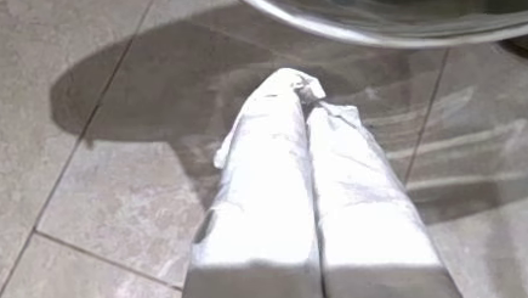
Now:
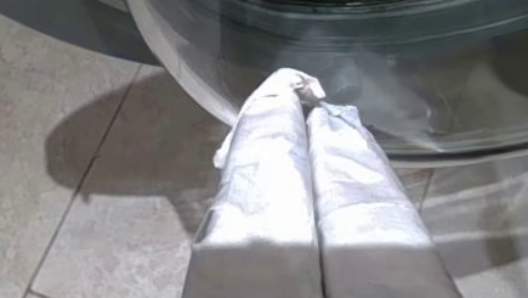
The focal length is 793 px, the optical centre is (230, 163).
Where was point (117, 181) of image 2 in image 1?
[119, 128]
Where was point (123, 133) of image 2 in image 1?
[125, 82]
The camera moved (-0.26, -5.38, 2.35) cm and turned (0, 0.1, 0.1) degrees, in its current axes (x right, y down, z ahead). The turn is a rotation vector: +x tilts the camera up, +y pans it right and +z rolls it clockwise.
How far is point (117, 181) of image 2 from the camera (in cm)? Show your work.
Same point in image 1: (119, 128)
Lens distortion: small
Without the rotation = (119, 128) rotated by (0, -0.1, -0.1) degrees = (118, 128)
Shift in y = 128 - 181 = -53 px
Pixels from centre = 128 - 163 = -35 px
Depth = (focal length * move down - pixels from centre * move ahead) / shift = (793 * (-5.38) - (-35) * 2.35) / (-53) = (-4266.34 - (-82.25)) / (-53) = -4184.09 / (-53) = 78.9 cm
